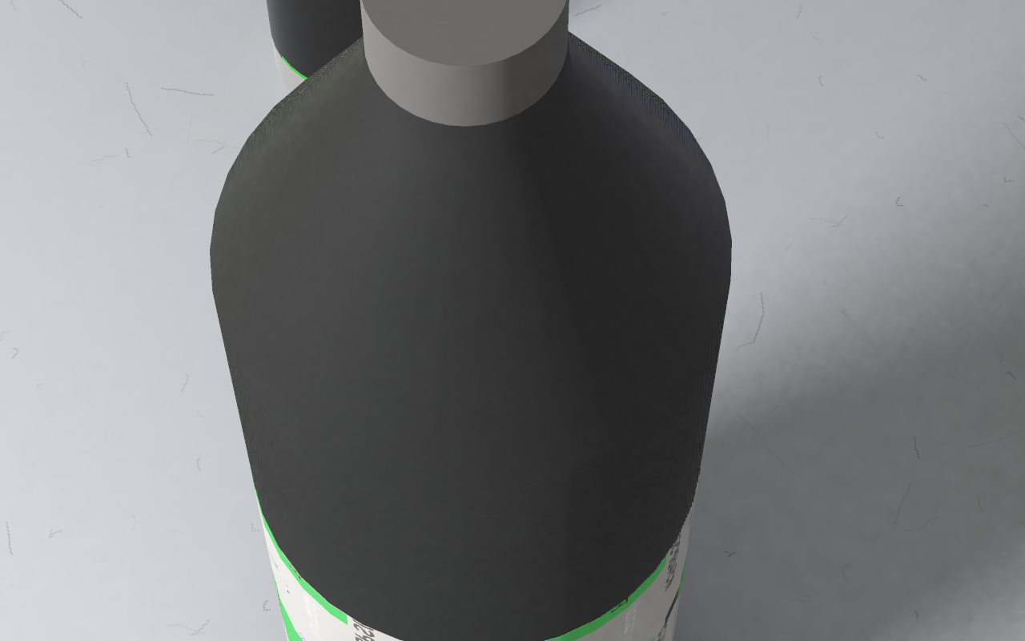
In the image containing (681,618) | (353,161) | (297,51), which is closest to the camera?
(353,161)

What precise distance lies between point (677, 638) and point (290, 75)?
0.627 feet

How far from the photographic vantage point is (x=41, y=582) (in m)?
0.656

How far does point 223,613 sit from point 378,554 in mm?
211

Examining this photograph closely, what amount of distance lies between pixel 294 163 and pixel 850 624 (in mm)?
290

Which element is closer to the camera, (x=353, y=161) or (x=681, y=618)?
(x=353, y=161)

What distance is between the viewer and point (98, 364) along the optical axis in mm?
684

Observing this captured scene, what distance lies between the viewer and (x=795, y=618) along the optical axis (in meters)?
0.652

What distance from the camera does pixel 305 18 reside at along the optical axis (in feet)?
2.226

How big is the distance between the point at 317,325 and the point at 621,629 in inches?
4.85

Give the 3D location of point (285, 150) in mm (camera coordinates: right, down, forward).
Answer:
(-36, -27, 412)

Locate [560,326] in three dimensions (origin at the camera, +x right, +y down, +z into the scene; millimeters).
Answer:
(7, 1, 401)

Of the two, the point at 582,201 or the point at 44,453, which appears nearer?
the point at 582,201

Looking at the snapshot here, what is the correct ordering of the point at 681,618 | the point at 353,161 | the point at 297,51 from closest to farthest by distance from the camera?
the point at 353,161, the point at 681,618, the point at 297,51

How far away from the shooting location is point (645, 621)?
0.513 m

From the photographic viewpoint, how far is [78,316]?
0.691 m

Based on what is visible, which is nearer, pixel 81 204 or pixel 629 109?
pixel 629 109

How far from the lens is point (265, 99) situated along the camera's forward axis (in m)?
0.722

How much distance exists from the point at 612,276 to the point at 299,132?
55mm

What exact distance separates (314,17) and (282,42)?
0.028m

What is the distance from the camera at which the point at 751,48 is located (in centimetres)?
73.0

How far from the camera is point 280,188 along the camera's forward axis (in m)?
0.410

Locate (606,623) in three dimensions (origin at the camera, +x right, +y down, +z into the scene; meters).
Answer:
(0.018, 0.058, 0.493)
